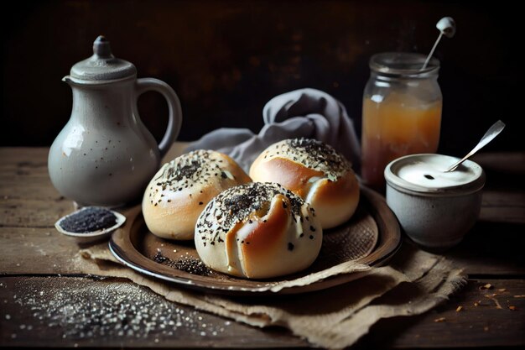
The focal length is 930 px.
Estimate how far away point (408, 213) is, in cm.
79.4
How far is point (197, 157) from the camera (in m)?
0.844
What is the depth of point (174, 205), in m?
0.800
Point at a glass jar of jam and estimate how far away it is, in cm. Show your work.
Position in the image: (399, 112)
Endpoints: (377, 190), (414, 54)
Span in pixels = √((414 - 377)² + (190 - 54)²) = 141 px
Actual span ≈ 13.6 cm
Depth = focal length · actual span / span in pixels = 930 · 13.6 / 141 = 89.7 cm
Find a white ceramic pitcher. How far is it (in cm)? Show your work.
Position in the image: (108, 133)
Endpoints: (96, 204), (108, 41)
Span in pixels = √((108 - 96)² + (204 - 41)²) = 163 px
Actual span ≈ 14.9 cm
Depth = focal length · actual span / span in pixels = 930 · 14.9 / 163 = 85.0 cm
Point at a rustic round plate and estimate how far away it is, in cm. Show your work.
Position in the image: (192, 273)
Endpoints: (119, 260), (398, 242)
Span in pixels = √((398 - 119)² + (260 - 242)²) = 280 px
Actual span ≈ 24.1 cm
Depth = focal length · actual span / span in pixels = 930 · 24.1 / 280 = 80.0 cm
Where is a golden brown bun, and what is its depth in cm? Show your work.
Position in the image: (258, 232)
Endpoints: (196, 231), (322, 232)
Span in pixels = √((322 - 196)² + (232 - 231)²) = 126 px
Actual span ≈ 10.1 cm
Depth = focal length · actual span / span in pixels = 930 · 10.1 / 126 = 74.5 cm
